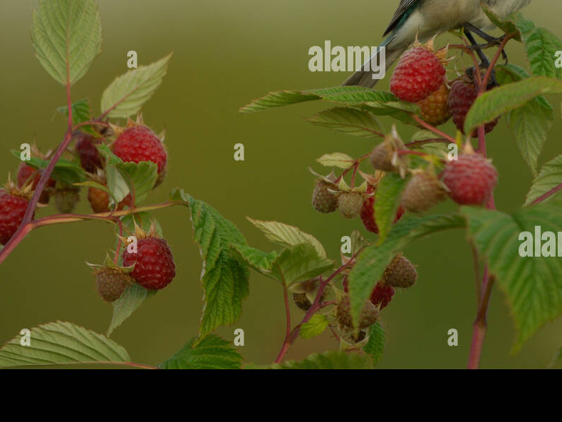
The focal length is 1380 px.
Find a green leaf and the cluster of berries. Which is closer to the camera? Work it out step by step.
Green leaf: pixel (331, 96), depth ~ 68.8 cm
Cluster of berries: pixel (434, 86), depth ~ 76.8 cm
Compare the depths: 68.8 < 76.8
Closer: green leaf
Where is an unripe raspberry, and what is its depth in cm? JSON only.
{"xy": [470, 179], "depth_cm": 61.7}
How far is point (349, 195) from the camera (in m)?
0.750
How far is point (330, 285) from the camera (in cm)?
71.3
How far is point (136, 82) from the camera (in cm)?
74.4
